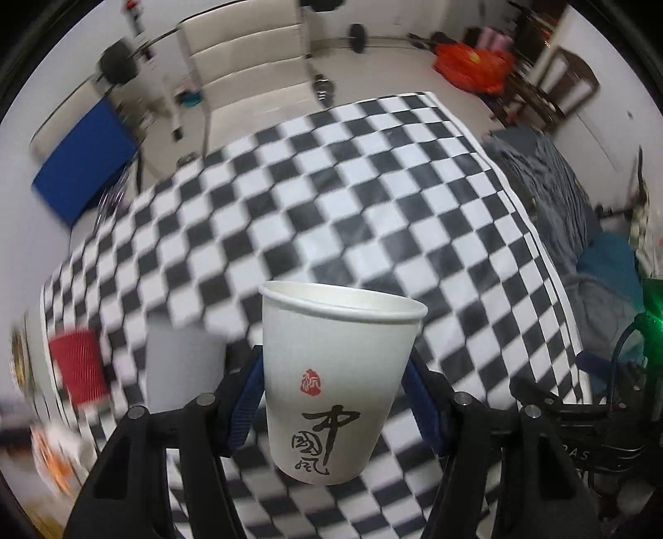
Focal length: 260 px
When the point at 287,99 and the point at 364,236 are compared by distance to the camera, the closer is the point at 364,236.
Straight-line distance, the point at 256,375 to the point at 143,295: 273 mm.
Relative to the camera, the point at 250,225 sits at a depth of 291 mm.
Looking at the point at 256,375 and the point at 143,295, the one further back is the point at 143,295.
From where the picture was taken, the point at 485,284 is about 282 mm away.
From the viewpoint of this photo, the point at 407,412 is 245 mm away.
